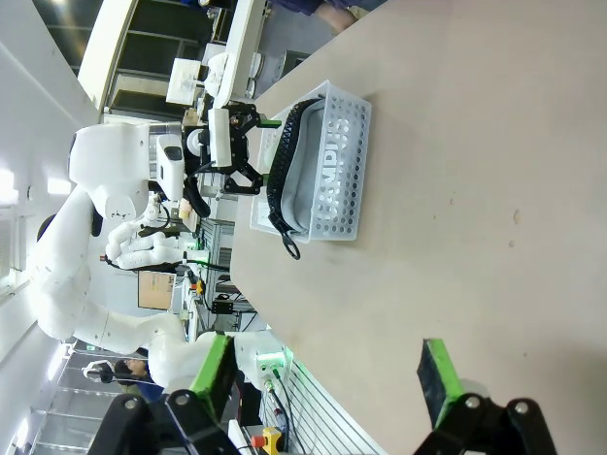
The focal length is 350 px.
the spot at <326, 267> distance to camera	53.7 centimeters.
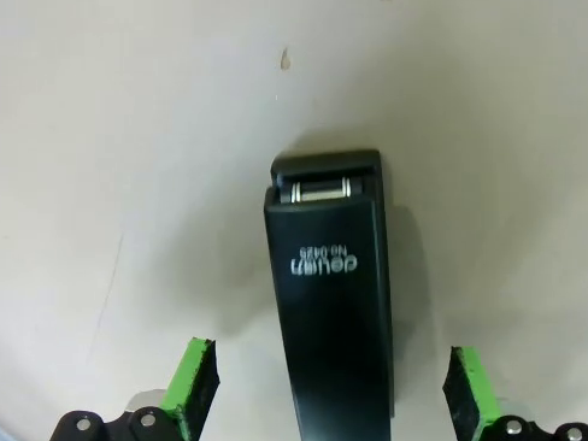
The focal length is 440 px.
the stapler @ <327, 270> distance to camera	10.9 centimeters.
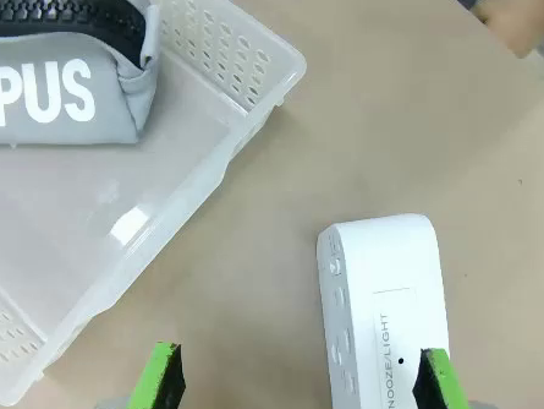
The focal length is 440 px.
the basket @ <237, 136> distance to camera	19.7 centimeters.
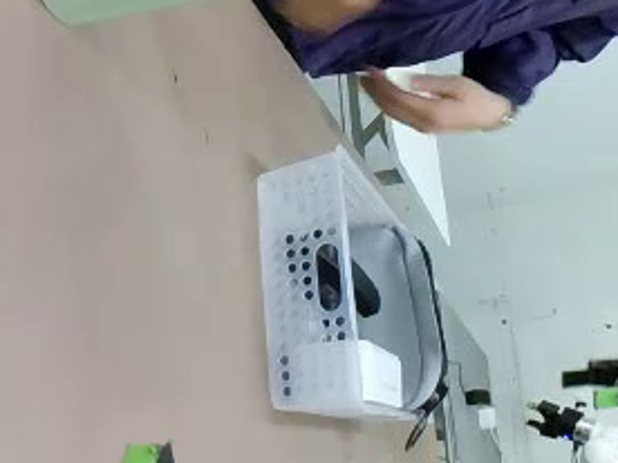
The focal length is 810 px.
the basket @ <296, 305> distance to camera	62.2 centimeters.
